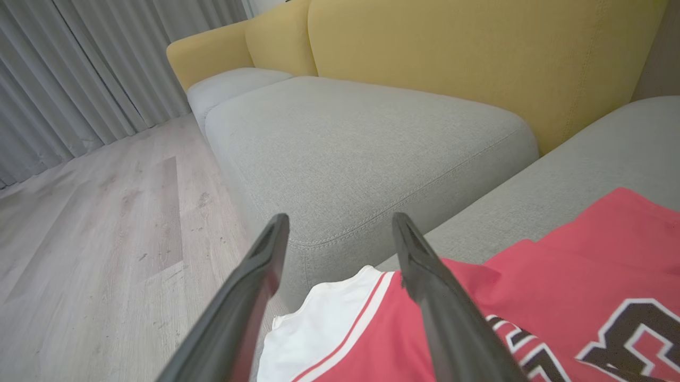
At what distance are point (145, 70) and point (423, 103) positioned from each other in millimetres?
3094

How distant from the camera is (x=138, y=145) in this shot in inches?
88.83

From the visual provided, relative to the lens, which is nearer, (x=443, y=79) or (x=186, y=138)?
(x=443, y=79)

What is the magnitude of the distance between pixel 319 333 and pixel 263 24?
193.8cm

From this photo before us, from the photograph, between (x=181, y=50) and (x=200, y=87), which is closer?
(x=200, y=87)

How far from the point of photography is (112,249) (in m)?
1.042

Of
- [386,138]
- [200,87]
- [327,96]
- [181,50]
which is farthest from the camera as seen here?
[181,50]

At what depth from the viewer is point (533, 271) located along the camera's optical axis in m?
0.190

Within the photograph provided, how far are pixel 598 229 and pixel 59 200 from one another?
2.529m

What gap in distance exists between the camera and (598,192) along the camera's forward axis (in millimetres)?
256

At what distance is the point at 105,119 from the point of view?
8.243ft

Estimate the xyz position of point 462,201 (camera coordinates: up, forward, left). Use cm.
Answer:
(0.1, 41.7, -19.8)

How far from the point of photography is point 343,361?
7.23 inches

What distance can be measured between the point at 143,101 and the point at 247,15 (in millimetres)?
1441

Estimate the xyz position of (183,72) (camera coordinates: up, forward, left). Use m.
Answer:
(1.060, 2.067, 1.275)

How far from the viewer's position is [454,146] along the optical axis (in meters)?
0.439

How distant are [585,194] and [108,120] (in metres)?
3.534

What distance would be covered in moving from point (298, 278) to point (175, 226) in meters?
0.949

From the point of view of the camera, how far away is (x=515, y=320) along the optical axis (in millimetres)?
171

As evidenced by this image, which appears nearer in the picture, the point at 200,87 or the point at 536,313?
the point at 536,313

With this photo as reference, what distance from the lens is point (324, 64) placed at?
3.938ft

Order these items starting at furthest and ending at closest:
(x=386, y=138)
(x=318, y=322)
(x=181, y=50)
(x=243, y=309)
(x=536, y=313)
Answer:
(x=181, y=50) → (x=386, y=138) → (x=318, y=322) → (x=536, y=313) → (x=243, y=309)

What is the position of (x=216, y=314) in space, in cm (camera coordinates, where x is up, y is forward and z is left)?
(-2.7, 6.3, 3.0)
